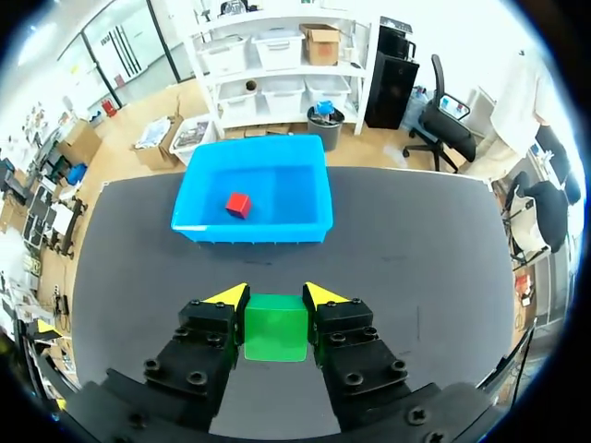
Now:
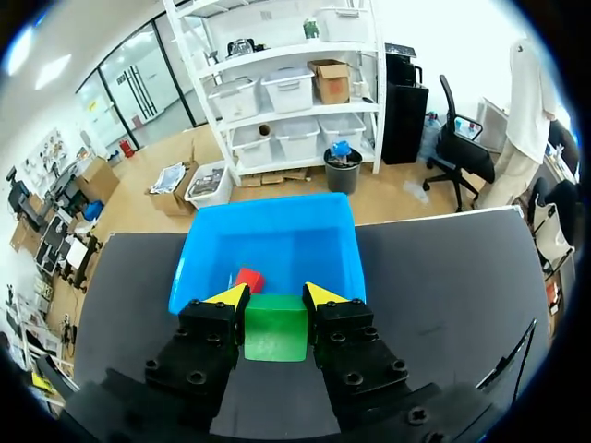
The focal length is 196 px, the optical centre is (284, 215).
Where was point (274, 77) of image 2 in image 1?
[265, 36]
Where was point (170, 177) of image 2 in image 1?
[155, 131]
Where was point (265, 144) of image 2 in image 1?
[250, 99]
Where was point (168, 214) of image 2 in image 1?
[152, 168]
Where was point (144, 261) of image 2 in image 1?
[140, 201]
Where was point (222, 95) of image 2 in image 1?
[211, 51]
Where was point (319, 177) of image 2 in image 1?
[301, 133]
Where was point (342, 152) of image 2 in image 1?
[325, 111]
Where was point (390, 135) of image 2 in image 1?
[374, 101]
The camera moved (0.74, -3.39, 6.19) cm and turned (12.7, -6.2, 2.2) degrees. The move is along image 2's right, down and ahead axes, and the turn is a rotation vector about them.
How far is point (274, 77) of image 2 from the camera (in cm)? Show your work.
Match in image 1: (265, 36)
Lens distortion: too large to triangulate
Depth: about 95.5 cm
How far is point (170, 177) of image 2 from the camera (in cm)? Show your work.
Match in image 1: (155, 131)
Lens distortion: too large to triangulate
Depth: about 141.8 cm
